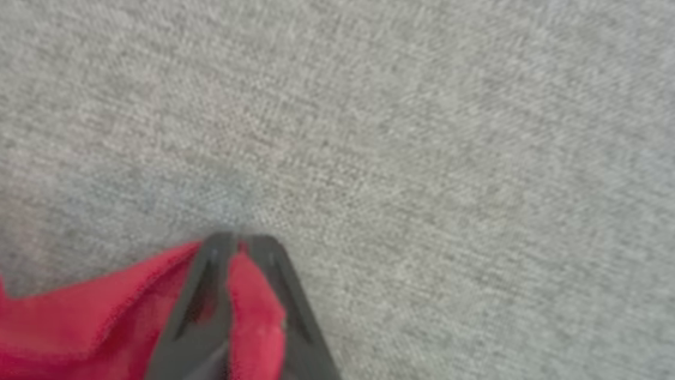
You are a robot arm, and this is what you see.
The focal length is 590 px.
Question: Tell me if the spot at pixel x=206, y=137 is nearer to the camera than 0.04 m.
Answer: Nope

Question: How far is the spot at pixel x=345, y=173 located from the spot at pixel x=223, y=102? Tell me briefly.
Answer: 0.024 m or so.

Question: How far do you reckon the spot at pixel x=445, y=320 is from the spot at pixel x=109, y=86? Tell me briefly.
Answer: About 0.069 m apart.

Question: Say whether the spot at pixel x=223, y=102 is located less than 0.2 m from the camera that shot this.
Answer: Yep

